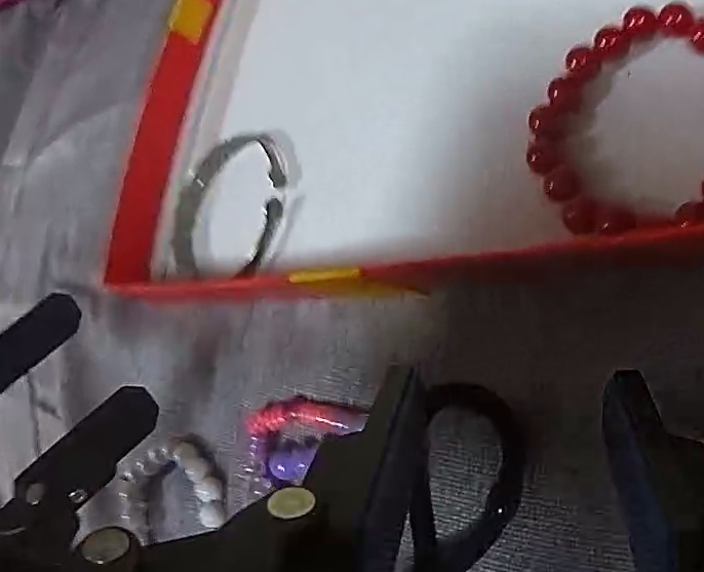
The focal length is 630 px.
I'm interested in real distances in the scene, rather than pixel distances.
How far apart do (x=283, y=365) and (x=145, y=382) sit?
8.8 cm

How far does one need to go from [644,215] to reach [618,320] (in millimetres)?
25

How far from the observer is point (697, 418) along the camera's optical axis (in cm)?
11.7

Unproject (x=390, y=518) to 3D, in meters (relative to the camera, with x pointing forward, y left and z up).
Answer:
(0.094, -0.005, -0.036)

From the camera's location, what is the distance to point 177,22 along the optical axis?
0.281m

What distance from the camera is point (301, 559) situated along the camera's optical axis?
79 millimetres

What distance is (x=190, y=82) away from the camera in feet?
0.938

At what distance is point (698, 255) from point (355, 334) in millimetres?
103

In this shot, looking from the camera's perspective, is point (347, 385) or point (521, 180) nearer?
point (521, 180)

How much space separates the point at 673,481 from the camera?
79 mm

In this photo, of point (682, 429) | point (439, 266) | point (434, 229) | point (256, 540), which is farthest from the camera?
point (434, 229)

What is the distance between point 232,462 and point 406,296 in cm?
9.0

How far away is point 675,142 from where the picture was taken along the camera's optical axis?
130 millimetres

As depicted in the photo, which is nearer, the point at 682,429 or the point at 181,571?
the point at 181,571

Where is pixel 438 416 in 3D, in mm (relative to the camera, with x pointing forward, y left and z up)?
(162, -22, -34)

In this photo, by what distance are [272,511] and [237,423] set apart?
135 mm

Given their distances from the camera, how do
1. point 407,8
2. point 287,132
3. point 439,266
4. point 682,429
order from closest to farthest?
point 682,429
point 439,266
point 407,8
point 287,132

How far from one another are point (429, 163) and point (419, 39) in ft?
0.159

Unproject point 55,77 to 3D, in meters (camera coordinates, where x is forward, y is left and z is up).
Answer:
(0.512, 0.281, 0.176)

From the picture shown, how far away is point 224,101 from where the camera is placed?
0.274m

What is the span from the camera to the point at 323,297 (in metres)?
0.195

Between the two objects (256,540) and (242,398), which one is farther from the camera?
(242,398)

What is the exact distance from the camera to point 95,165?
1.180ft
